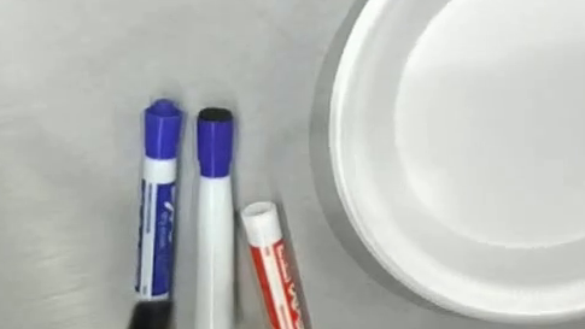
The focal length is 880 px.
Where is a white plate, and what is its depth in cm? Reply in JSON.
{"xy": [565, 86], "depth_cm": 44.4}
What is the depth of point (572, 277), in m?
0.48
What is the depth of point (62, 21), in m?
0.42
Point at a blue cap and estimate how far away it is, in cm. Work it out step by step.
Location: (216, 122)
Opposite edges: (215, 109), (215, 177)
Span in the image = 177 − 109 = 68 px
Physical span ≈ 3.4 cm
Distance from the camera = focal length × physical span / span in the image = 880 × 3.4 / 68 = 44.0 cm
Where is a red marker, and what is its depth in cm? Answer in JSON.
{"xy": [259, 216], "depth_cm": 45.2}
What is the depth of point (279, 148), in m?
0.45
